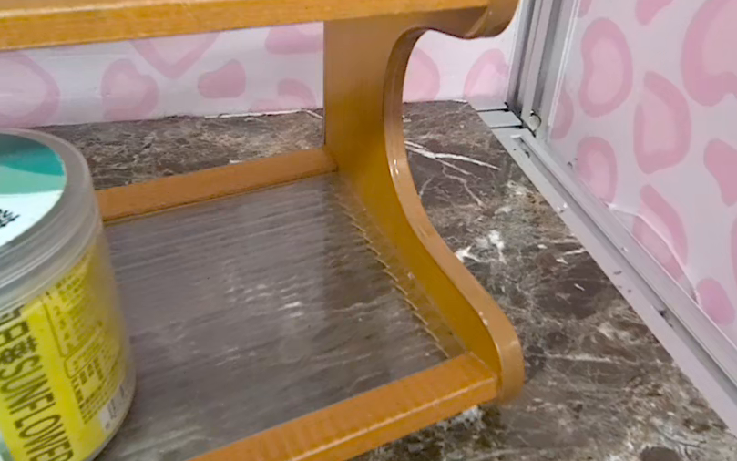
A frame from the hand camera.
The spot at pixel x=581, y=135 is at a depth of 50.4 cm.
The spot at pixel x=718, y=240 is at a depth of 37.8 cm.
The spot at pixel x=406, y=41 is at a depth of 26.1 cm.
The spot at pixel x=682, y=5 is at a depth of 38.3 cm.
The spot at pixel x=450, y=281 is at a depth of 26.5 cm.
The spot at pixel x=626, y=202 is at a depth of 46.0 cm.
